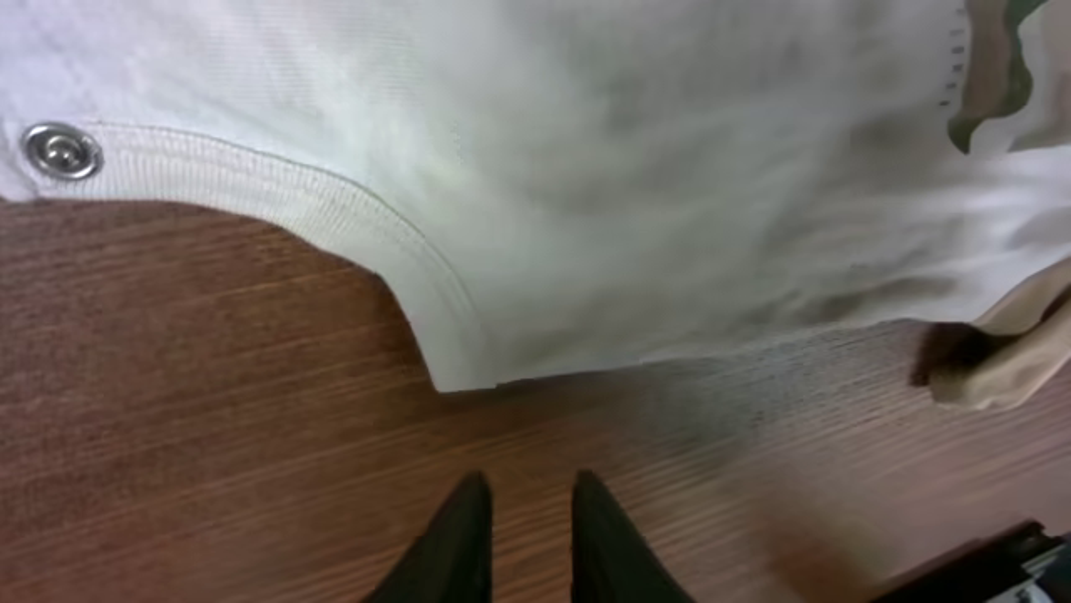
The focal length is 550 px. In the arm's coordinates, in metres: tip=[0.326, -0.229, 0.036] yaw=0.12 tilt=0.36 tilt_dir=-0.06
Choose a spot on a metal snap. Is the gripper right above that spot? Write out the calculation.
Metal snap: at (61, 149)
Where the gripper would land: (468, 348)
Offset right in the image ≈ -0.064 m
Offset up in the image ≈ 0.055 m
Image right, in the arm's axes = (cos(yaw), sin(yaw)) = (cos(0.12), sin(0.12)) = (0.993, 0.120)
Image up, in the arm's axes = (-sin(yaw), cos(yaw)) = (-0.120, 0.993)
Move = offset right × image right + offset up × image up = -0.064 × (0.993, 0.120) + 0.055 × (-0.120, 0.993) = (-0.070, 0.047) m
Target = tip + move = (0.326, -0.229) + (-0.070, 0.047) = (0.256, -0.182) m
Length of the move = √((-0.070)² + 0.047²) = 0.084 m
Lined up (within 0.02 m)? 0.084 ≥ 0.02, so no
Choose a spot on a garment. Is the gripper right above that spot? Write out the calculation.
Garment: at (638, 181)
Where the gripper would land: (468, 348)
Offset right in the image ≈ 0.043 m
Offset up in the image ≈ 0.038 m
Image right, in the arm's axes = (cos(yaw), sin(yaw)) = (cos(0.12), sin(0.12)) = (0.993, 0.120)
Image up, in the arm's axes = (-sin(yaw), cos(yaw)) = (-0.120, 0.993)
Move = offset right × image right + offset up × image up = 0.043 × (0.993, 0.120) + 0.038 × (-0.120, 0.993) = (0.038, 0.043) m
Target = tip + move = (0.326, -0.229) + (0.038, 0.043) = (0.364, -0.186) m
Length of the move = √(0.038² + 0.043²) = 0.057 m
Lined up (within 0.02 m)? 0.057 ≥ 0.02, so no
